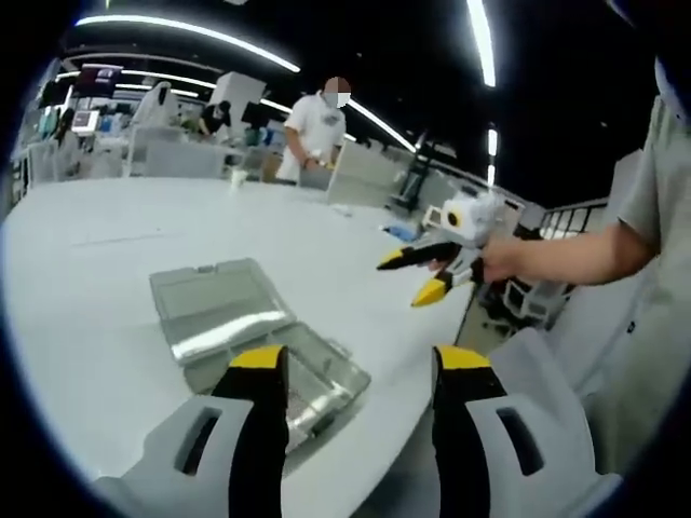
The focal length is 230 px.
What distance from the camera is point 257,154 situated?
8.235ft

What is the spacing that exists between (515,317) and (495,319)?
26.8 cm

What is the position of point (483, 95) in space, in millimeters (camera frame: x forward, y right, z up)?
(2480, 1949, 2360)

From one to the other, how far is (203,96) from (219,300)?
5605 millimetres

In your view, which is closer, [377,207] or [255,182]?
[255,182]

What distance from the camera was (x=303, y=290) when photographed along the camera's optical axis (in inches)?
16.57

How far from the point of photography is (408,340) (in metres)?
0.387

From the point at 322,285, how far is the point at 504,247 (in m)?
0.352

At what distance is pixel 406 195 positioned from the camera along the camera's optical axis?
2114 millimetres

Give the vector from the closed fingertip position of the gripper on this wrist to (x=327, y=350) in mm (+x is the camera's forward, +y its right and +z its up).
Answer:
(125, -29, -66)

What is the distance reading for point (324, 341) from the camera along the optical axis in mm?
256

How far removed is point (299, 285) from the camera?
0.433 meters

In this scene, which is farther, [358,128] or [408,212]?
[358,128]

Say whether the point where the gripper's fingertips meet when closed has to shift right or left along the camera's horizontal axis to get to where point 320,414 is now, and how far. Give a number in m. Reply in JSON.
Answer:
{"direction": "left", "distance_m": 0.028}

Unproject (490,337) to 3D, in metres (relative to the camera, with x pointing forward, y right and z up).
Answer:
(2.016, 1.451, -0.924)

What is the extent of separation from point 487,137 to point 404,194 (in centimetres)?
303.8

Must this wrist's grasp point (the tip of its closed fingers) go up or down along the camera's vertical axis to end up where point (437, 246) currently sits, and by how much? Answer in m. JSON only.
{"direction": "up", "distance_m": 0.057}

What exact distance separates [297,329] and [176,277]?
0.166 m

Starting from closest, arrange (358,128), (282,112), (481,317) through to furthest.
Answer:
1. (481,317)
2. (282,112)
3. (358,128)

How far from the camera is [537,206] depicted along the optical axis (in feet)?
13.467

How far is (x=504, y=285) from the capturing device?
228.4 cm

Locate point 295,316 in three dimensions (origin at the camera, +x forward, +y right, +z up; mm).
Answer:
(285, -78, -86)

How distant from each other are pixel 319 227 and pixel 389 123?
4.516 meters

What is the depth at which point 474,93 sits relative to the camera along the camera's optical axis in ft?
8.332

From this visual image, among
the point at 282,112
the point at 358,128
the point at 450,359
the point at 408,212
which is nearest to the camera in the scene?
the point at 450,359

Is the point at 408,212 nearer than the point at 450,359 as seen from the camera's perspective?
No

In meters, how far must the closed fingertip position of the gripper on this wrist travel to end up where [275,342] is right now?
0.137
